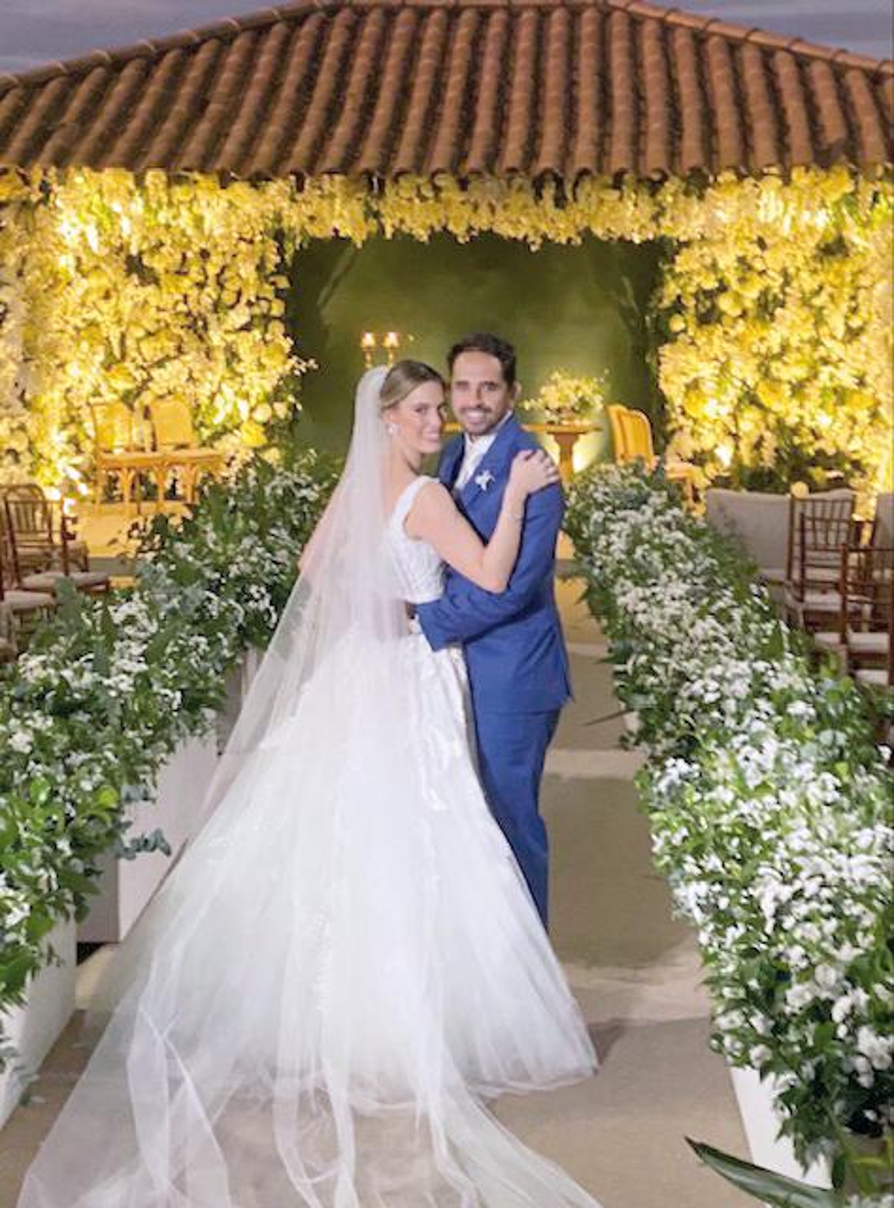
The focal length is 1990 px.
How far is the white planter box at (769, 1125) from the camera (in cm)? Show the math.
Opposite edges: (733, 1067), (811, 1184)
Actual size ≈ 26.3 cm
Size in pixels = √((811 - 733)² + (1184 - 1067)²) = 141 px
Distance = focal length × actual size / size in pixels = 1990 × 26.3 / 141 = 371.2 cm
